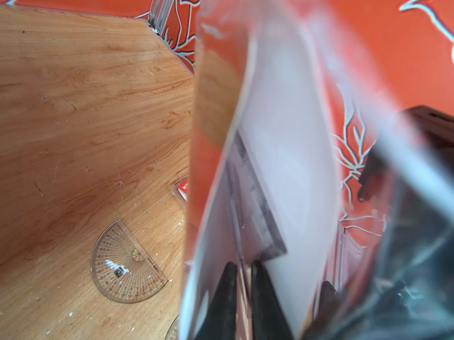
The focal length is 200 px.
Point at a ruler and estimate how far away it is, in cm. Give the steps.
Pixel: (128, 276)
Endpoints: (98, 239), (144, 299)
Size in the image = sqrt((144 - 98)^2 + (299 - 239)^2) = 76 px
Actual size: about 8.7 cm
Depth = focal length * actual size / size in the image = 200 * 8.7 / 76 = 22.9 cm
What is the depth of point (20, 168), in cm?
22.9
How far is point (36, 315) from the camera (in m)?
0.182
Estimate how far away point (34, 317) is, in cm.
18.1
